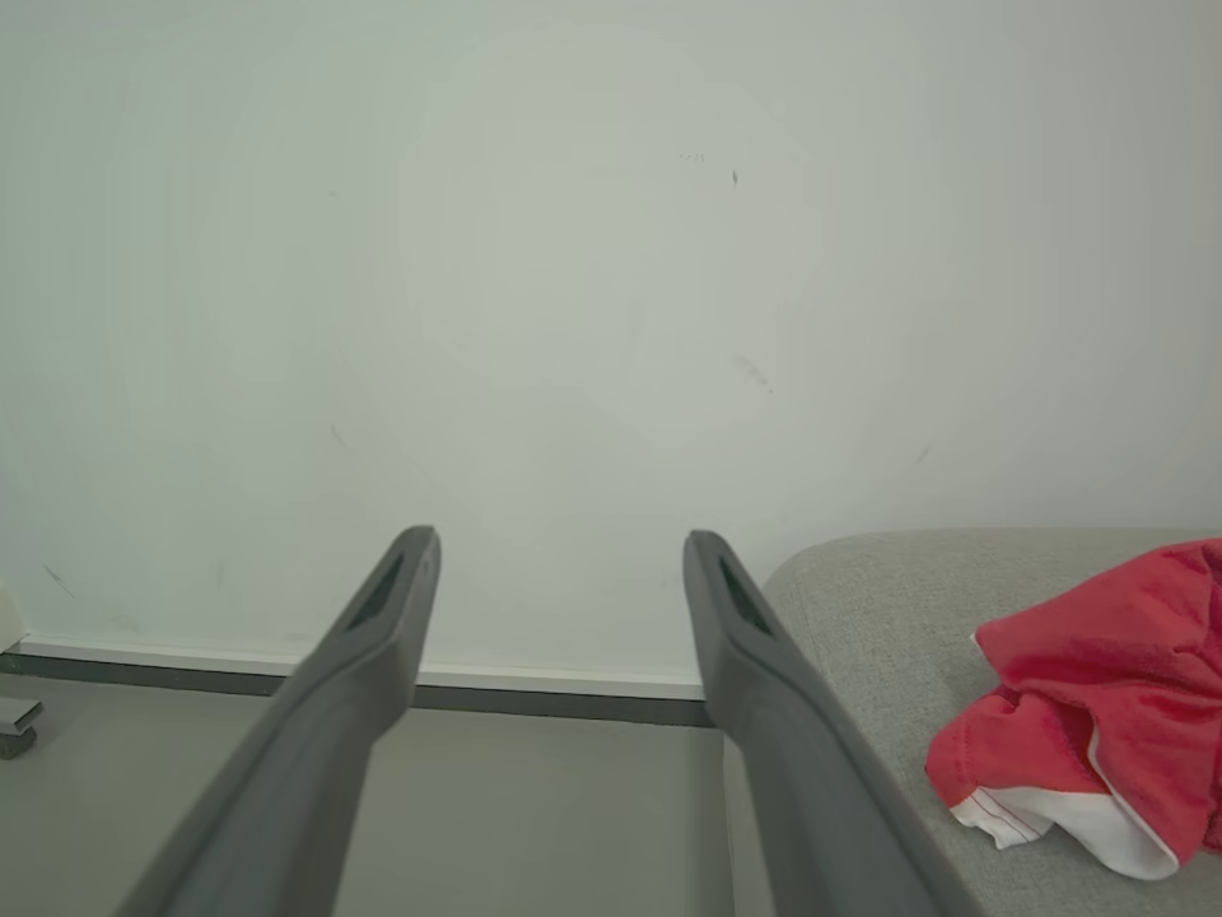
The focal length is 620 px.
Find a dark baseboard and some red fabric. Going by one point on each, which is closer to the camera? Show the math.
Dark baseboard: pixel (658, 711), depth ≈ 71.9 cm
Red fabric: pixel (1208, 651), depth ≈ 22.3 cm
Comparison: 22.3 < 71.9
Closer: red fabric
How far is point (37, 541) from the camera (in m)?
0.763
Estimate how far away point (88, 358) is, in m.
0.655
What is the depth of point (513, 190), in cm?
53.6
